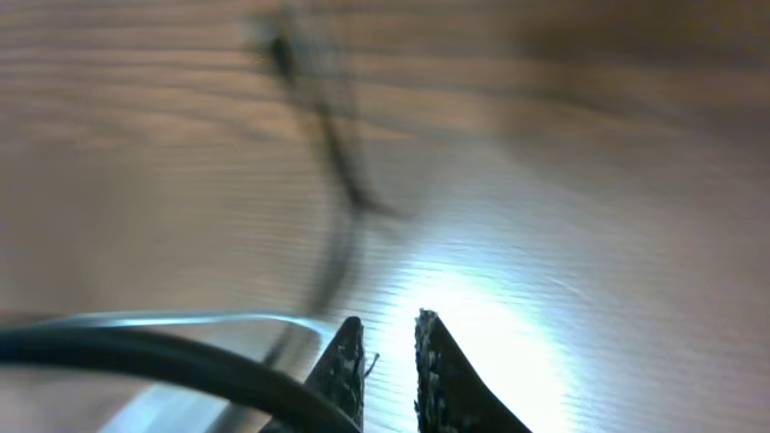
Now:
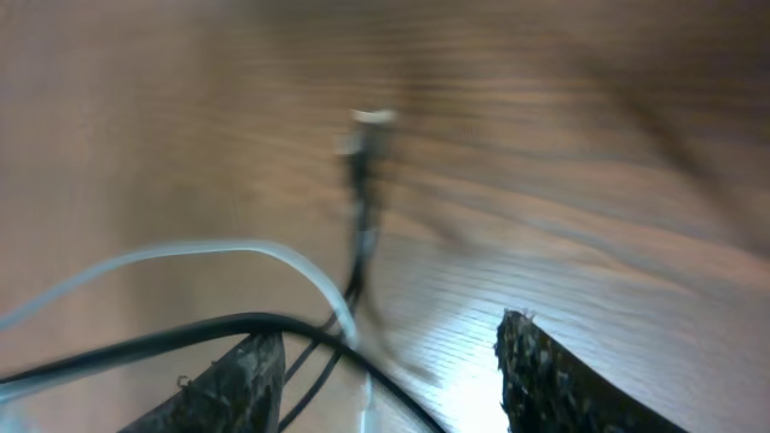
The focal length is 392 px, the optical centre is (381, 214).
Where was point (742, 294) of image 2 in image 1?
[710, 115]
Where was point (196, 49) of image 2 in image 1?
out of view
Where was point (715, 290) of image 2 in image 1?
[683, 119]
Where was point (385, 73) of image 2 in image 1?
out of view
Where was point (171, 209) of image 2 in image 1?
[31, 193]
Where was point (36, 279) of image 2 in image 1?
out of view
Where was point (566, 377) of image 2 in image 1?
on the gripper
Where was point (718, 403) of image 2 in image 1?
[699, 239]
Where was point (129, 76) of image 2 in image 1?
out of view
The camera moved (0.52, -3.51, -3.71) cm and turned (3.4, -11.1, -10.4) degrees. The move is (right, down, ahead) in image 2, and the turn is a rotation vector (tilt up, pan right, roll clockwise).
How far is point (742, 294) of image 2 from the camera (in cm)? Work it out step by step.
In image 1: (710, 115)
Lens distortion: small
Without the rotation = (710, 115) rotated by (-3.4, 11.1, 10.4) degrees = (876, 202)
Disparity in x = 876 − 742 = 134 px
Pixels from centre = 876 − 381 = 495 px
Depth = (focal length × move right − pixels from centre × move ahead) / disparity = (392 × 0.52 − 495 × (-3.71)) / 134 = (203.84 − (-1836.45)) / 134 = 2040.29 / 134 = 15.2 cm
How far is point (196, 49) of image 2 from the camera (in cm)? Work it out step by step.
In image 1: out of view, so can't triangulate
Depth ≈ 34.6 cm
